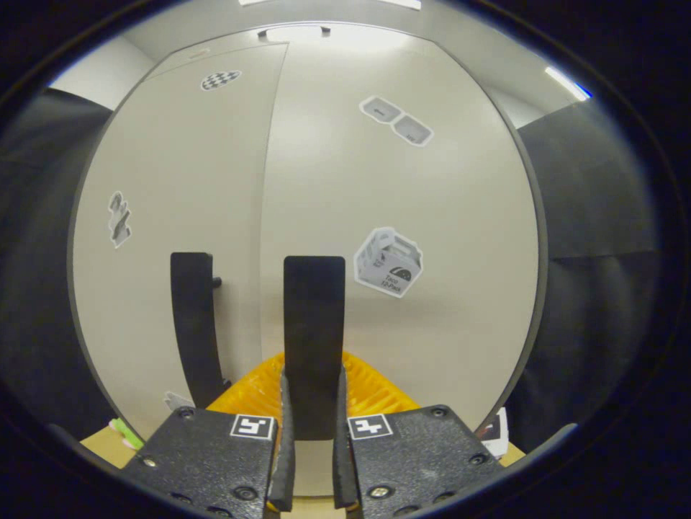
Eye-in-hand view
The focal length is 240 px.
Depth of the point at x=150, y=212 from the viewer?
Approx. 13.9cm.
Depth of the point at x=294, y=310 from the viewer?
Approx. 10.5cm.
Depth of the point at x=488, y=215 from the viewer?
Approx. 15.7cm.
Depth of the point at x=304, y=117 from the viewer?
Approx. 14.7cm.
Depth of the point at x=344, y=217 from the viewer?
Approx. 14.8cm.
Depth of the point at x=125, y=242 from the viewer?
Approx. 13.5cm.
